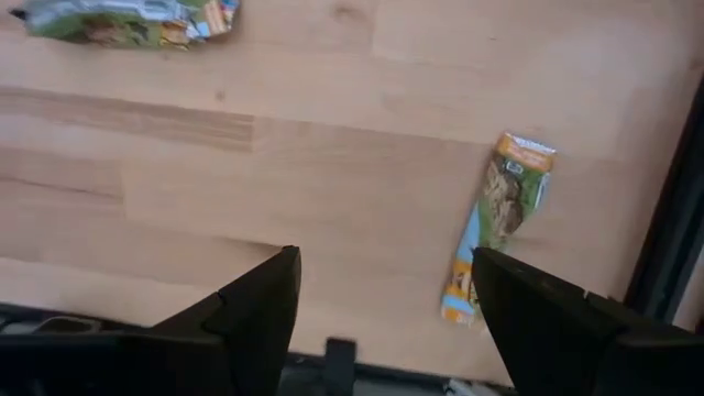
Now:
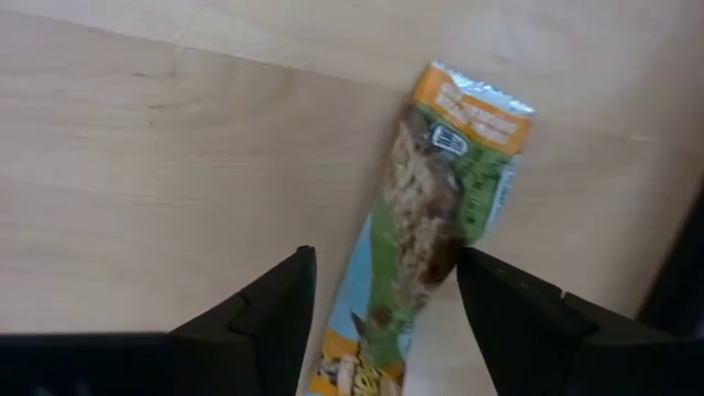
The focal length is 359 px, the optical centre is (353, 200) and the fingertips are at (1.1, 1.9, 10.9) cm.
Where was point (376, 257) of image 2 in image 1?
[481, 219]
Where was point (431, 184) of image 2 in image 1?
[506, 186]
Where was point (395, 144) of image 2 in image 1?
[488, 169]
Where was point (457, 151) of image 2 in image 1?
[518, 171]
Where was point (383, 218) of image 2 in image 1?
[484, 202]
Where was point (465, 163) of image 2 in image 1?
[522, 177]
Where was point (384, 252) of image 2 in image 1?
[485, 218]
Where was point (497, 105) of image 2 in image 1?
[537, 150]
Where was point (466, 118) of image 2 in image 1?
[523, 156]
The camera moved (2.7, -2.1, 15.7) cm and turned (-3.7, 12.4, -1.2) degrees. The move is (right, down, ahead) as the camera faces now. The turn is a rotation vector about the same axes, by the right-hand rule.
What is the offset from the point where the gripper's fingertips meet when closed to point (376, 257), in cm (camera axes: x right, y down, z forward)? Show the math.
In image 1: (481, 219)
Lens distortion: small
Without the rotation = (481, 219) rotated by (3.7, -12.4, 1.2) degrees = (398, 197)
Disparity in y = 197 − 257 = -60 px
Pixels from centre = 197 − 200 = -3 px
Depth = (focal length × move down − pixels from centre × move ahead) ÷ disparity = (359 × (-2.1) − (-3) × 15.7) ÷ (-60) = (-753.9 − (-47.1)) ÷ (-60) = -706.8 ÷ (-60) = 11.8 cm
Right of the camera = (x − centre x) × depth ÷ focal length = (376 − 353) × 11.8 ÷ 359 = 0.8 cm
Down from the camera = (y − centre y) × depth ÷ focal length = (257 − 200) × 11.8 ÷ 359 = 1.9 cm
Offset = (right, down, depth) − fingertips = (0.8, 1.9, 11.8) − (1.1, 1.9, 10.9) = (-0.3, 0.0, 0.9) cm
Would the fingertips close on that exact spot? maybe
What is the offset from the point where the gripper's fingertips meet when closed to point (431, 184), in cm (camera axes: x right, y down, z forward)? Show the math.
In image 1: (506, 186)
Lens distortion: small, but the shift is too small to rely on once the turn is undone
Estimated depth ≈ 11.2 cm
Right of the camera = (x − centre x) × depth ÷ focal length = (431 − 353) × 11.2 ÷ 359 = 2.4 cm
Down from the camera = (y − centre y) × depth ÷ focal length = (184 − 200) × 11.2 ÷ 359 = -0.5 cm
Offset = (right, down, depth) − fingertips = (2.4, -0.5, 11.2) − (1.1, 1.9, 10.9) = (1.3, -2.4, 0.3) cm
Would the fingertips close on that exact spot? no
